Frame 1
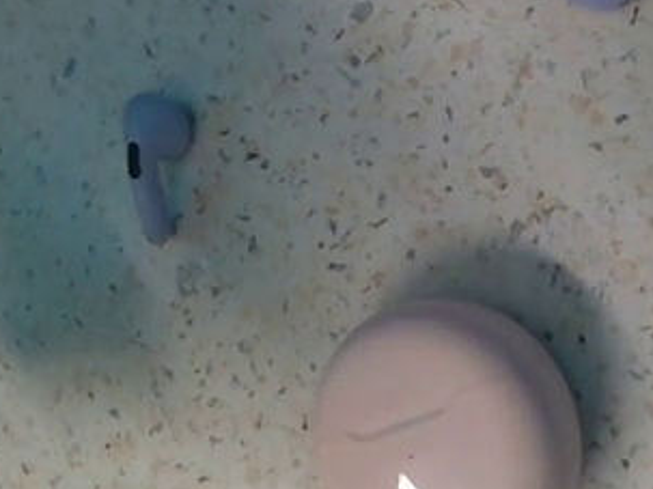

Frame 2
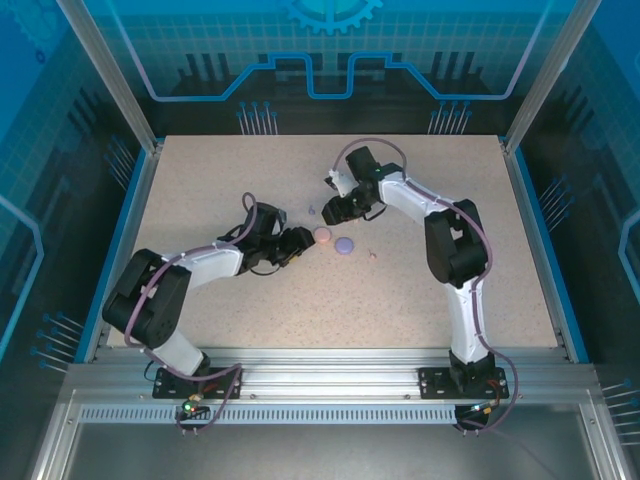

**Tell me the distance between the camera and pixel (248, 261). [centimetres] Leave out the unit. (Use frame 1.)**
18.7

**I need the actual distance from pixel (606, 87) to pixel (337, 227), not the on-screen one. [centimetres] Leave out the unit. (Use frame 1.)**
6.1

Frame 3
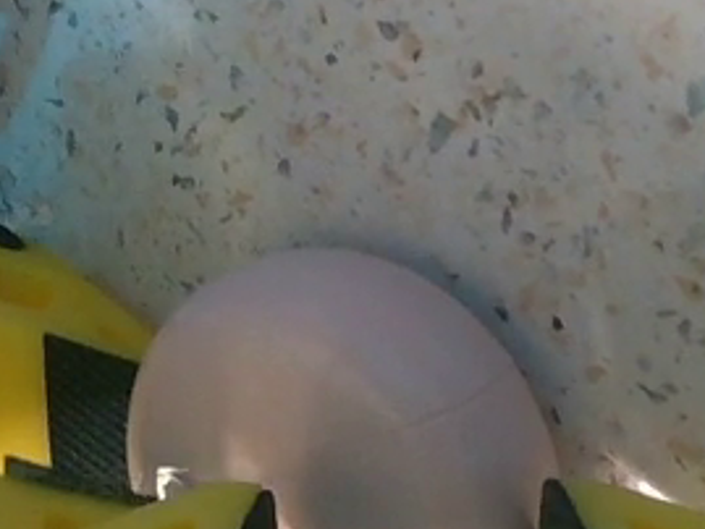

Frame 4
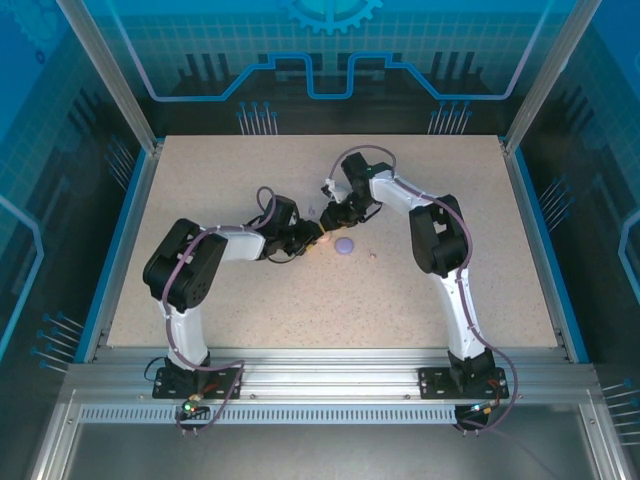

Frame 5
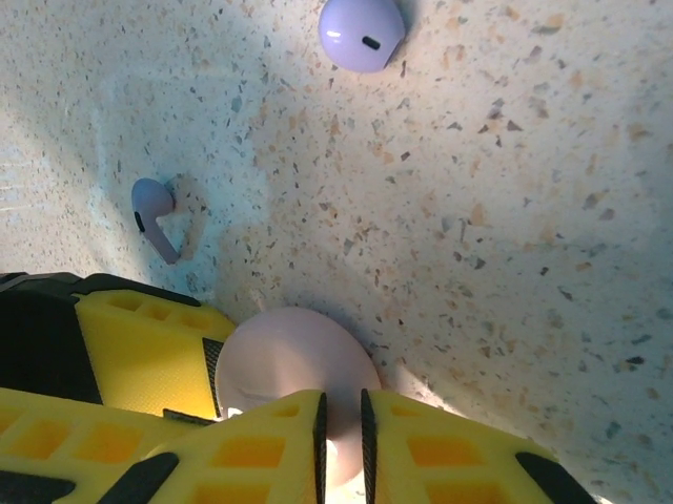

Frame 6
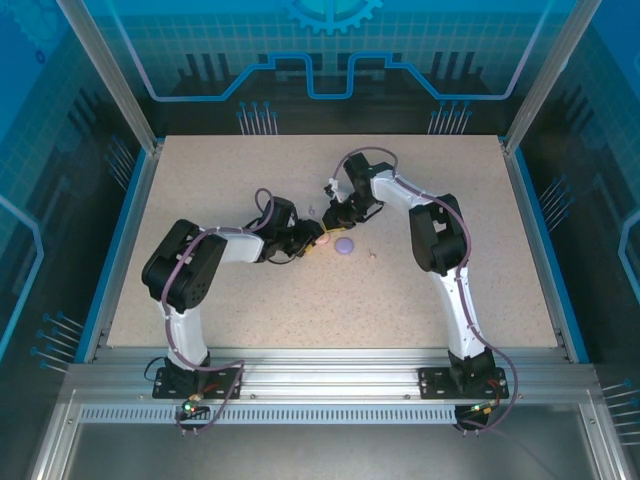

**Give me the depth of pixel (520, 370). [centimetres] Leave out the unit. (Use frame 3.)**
10.7

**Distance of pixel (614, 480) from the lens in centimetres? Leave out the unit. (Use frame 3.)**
10.4

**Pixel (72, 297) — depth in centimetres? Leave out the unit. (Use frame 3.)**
13.6

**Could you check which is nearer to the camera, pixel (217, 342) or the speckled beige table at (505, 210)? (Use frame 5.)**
speckled beige table at (505, 210)

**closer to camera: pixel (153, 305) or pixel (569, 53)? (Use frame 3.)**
pixel (569, 53)

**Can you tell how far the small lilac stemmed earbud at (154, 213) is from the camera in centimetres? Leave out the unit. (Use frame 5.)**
14.7

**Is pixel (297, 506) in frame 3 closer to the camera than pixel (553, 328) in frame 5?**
no

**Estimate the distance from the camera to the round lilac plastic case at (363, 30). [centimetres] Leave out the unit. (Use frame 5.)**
7.7

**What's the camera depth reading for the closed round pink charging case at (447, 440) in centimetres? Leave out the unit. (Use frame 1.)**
13.6

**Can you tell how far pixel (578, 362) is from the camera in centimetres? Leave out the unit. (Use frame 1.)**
14.4

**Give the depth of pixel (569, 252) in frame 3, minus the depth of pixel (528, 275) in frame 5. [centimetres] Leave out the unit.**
2.3

